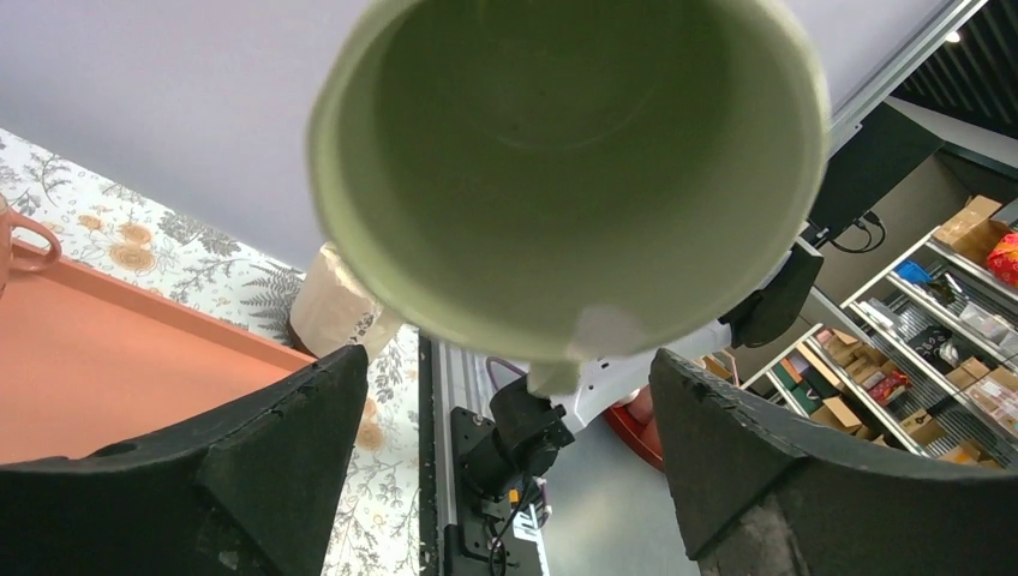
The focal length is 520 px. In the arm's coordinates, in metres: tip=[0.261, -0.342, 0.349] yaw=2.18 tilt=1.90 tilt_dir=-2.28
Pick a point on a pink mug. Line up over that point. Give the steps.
Pink mug: pixel (12, 221)
Spot straight below the gripper: (503, 358)
Gap right in the image ≈ -0.270 m
Gap up in the image ≈ 0.226 m
Image right, in the arm's axes = (cos(yaw), sin(yaw)) = (cos(2.18), sin(2.18)) = (-0.572, 0.820)
Image up, in the arm's axes = (-sin(yaw), cos(yaw)) = (-0.820, -0.572)
Move = gap right * image right + gap up * image up = -0.270 * (-0.572, 0.820) + 0.226 * (-0.820, -0.572) = (-0.031, -0.351) m
Goal = tip + move = (0.261, -0.342) + (-0.031, -0.351) = (0.230, -0.693) m
Distance to move = sqrt((-0.031)^2 + (-0.351)^2) = 0.352 m
Lined up before the move (within 0.02 m)? 0.352 >= 0.02, so no
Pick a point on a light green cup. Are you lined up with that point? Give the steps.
Light green cup: pixel (567, 150)
Spot straight below the gripper: (503, 358)
Gap right in the image ≈ -0.015 m (as if seen from straight overhead; perspective puts the point's pixel right of the landing spot)
Gap up in the image ≈ 0.040 m
Image right, in the arm's axes = (cos(yaw), sin(yaw)) = (cos(2.18), sin(2.18)) = (-0.572, 0.820)
Image up, in the arm's axes = (-sin(yaw), cos(yaw)) = (-0.820, -0.572)
Move = gap right * image right + gap up * image up = -0.015 * (-0.572, 0.820) + 0.040 * (-0.820, -0.572) = (-0.024, -0.035) m
Goal = tip + move = (0.261, -0.342) + (-0.024, -0.035) = (0.237, -0.377) m
Distance to move = sqrt((-0.024)^2 + (-0.035)^2) = 0.042 m
Lined up (within 0.02 m)? 0.042 >= 0.02, so no
